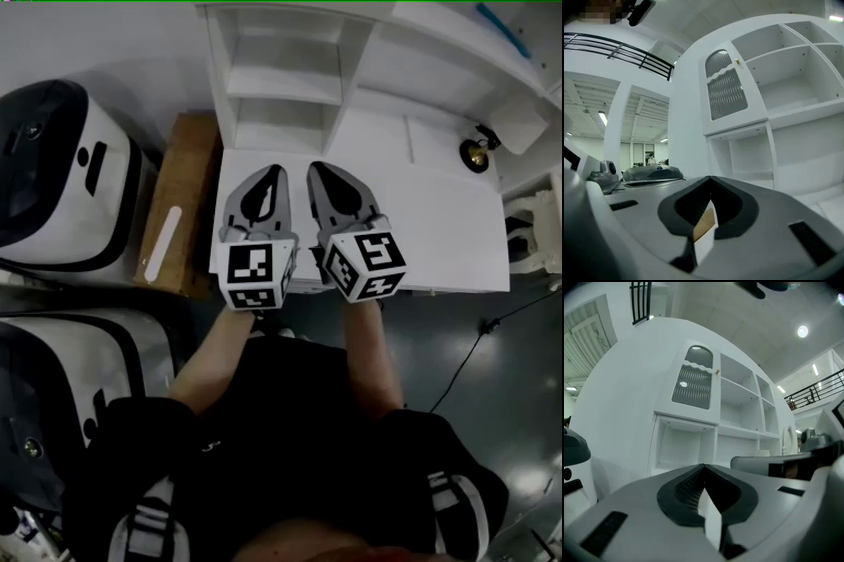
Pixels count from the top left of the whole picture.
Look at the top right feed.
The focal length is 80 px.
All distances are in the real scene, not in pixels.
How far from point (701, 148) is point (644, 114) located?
245.6 centimetres

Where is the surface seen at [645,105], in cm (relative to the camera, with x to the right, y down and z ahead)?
(-153.8, -87.9, 182.2)

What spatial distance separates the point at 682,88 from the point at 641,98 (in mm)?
1003

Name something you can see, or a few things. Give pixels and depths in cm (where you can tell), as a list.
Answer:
- little cubby (745, 156): 49.2 cm
- cabinet door (725, 93): 34.6 cm
- open shelves (797, 83)
- tiny knob (737, 61): 28.8 cm
- white cabinet (756, 108): 25.2 cm

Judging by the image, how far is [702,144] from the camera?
804 millimetres

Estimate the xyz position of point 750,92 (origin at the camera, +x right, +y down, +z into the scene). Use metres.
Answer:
(0.180, -0.187, 0.263)

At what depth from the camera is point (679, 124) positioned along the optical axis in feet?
3.70

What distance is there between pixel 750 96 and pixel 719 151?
30.6 cm

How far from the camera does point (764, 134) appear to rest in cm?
41.7

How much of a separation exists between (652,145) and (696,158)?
4.61 m

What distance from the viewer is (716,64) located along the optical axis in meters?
0.39

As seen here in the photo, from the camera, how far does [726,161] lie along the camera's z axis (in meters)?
0.49

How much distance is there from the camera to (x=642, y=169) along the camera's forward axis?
59.5cm

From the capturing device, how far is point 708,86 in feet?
1.39

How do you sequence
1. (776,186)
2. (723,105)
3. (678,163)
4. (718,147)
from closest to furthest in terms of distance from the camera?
1. (776,186)
2. (723,105)
3. (718,147)
4. (678,163)

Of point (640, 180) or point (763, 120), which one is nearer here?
point (763, 120)

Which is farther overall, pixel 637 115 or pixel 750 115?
pixel 637 115

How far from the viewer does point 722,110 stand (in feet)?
1.15
